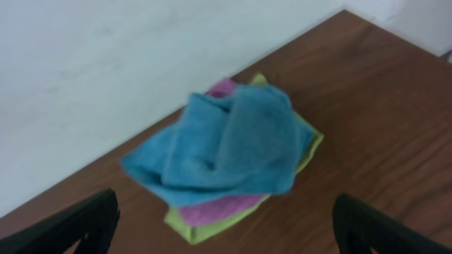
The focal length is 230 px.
To line up on the purple cloth at (200, 214), the camera view shows the gripper should go down.
You point straight at the lime-green cloth at (195, 233) after moving 36 mm to the left and 168 mm down.
From the end effector fingertips to the blue cloth at (228, 152) it is 159 mm.
